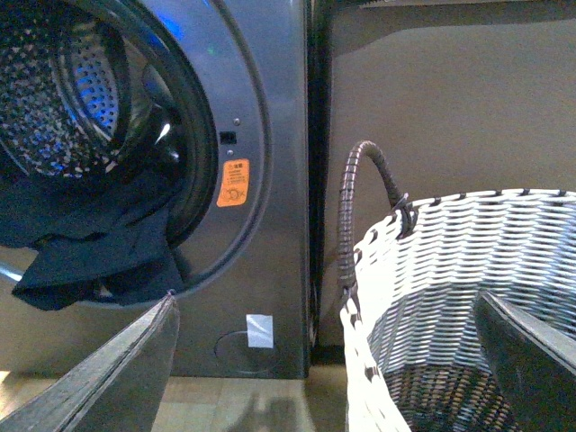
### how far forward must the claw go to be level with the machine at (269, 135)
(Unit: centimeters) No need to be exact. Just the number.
27

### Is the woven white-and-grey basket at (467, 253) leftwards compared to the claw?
no

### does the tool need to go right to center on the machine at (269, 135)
no

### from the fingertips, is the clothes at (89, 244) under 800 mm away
yes

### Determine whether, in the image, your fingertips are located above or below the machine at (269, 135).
below

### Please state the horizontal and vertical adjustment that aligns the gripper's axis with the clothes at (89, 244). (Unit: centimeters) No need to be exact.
26 left / 18 down

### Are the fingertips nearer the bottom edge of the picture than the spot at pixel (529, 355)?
no

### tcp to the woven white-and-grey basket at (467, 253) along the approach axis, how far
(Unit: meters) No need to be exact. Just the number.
0.22

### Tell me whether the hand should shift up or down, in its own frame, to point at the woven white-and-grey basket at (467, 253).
down

